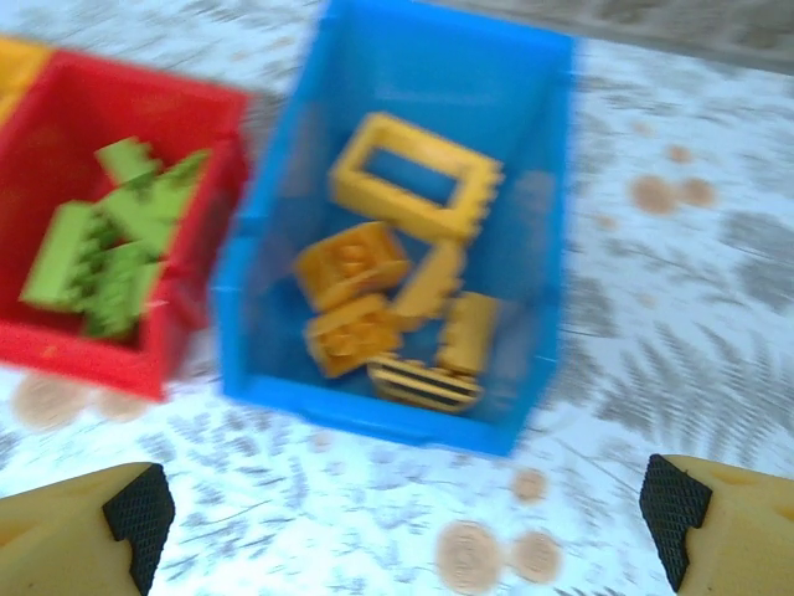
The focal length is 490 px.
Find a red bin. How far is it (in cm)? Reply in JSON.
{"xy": [87, 352], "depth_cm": 25.5}
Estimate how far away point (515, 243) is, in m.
0.28
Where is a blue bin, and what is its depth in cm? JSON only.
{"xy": [434, 63], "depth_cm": 30.7}
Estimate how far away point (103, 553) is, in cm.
7.4
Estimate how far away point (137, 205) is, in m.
0.30
